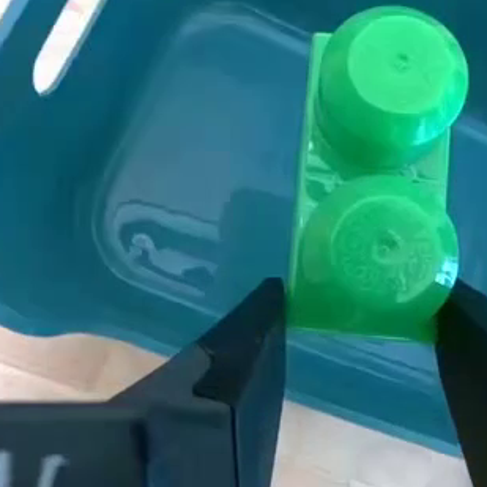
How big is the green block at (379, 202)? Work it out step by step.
Physical span ≈ 6.0 cm
Endpoints: (369, 335), (395, 8)
Span in pixels = √((395 - 369)² + (335 - 8)²) = 328 px
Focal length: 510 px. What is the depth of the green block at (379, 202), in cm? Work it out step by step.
Distance = focal length × physical span / span in pixels = 510 × 6.0 / 328 = 9.3 cm
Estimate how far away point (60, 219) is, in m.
0.154
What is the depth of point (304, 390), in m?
0.134
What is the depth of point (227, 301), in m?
0.174
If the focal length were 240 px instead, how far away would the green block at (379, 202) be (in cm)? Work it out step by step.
Distance = focal length × physical span / span in pixels = 240 × 6.0 / 328 = 4.4 cm
